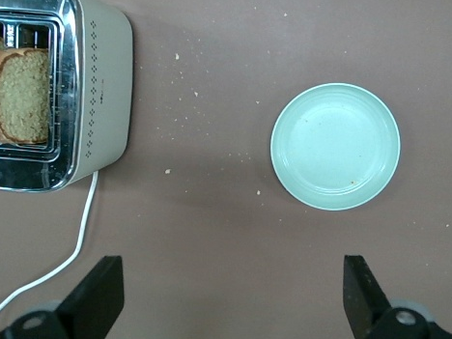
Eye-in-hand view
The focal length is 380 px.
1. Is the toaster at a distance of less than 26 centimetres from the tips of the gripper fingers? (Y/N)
N
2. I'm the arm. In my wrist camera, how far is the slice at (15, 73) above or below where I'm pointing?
up by 9.3 centimetres
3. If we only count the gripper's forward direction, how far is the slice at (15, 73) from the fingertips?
~23.8 centimetres
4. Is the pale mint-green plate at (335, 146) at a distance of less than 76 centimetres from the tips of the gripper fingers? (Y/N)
Y
